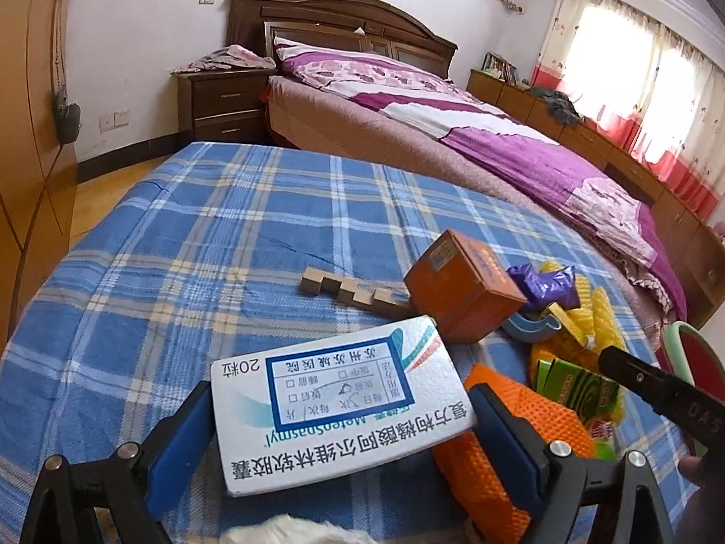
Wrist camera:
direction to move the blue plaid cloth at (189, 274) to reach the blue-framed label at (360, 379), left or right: right
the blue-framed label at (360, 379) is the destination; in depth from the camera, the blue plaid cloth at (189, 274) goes closer
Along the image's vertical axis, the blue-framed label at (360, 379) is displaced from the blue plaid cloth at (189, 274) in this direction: down.
